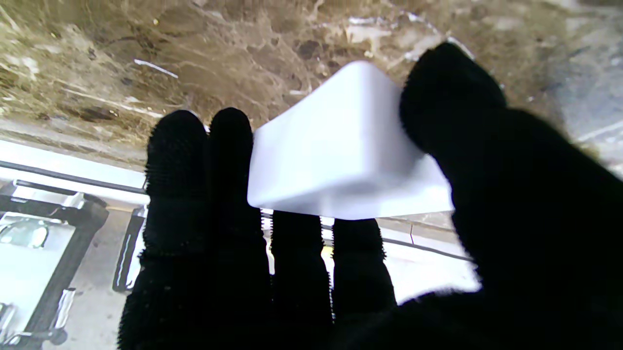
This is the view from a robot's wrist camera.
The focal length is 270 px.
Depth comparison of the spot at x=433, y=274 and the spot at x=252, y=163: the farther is the spot at x=433, y=274.
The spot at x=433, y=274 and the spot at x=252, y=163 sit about 49.5 cm from each other.
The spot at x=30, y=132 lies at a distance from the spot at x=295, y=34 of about 31.5 cm.
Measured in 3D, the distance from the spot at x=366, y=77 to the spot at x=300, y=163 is 3.4 cm.
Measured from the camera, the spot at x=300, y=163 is 9.1 cm away.
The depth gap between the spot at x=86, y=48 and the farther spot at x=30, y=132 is 11.8 cm.
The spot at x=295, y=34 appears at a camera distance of 13.3 cm.
